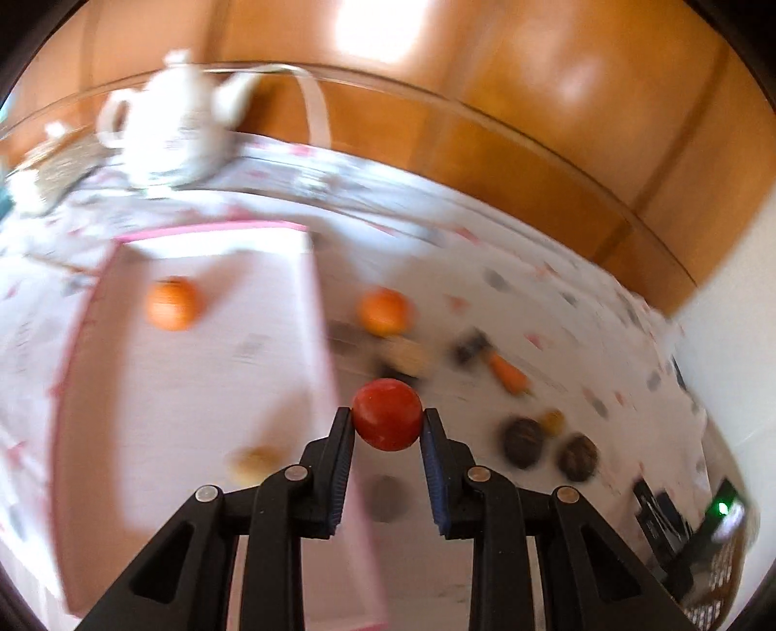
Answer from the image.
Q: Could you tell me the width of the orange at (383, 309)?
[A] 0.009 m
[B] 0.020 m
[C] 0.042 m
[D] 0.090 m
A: C
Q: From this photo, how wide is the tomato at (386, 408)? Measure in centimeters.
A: 2.7 cm.
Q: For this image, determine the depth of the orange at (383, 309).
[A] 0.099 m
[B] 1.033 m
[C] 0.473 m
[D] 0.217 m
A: D
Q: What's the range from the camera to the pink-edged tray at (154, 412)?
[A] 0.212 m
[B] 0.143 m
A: B
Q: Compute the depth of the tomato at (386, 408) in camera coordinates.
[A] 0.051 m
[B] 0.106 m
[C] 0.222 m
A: B
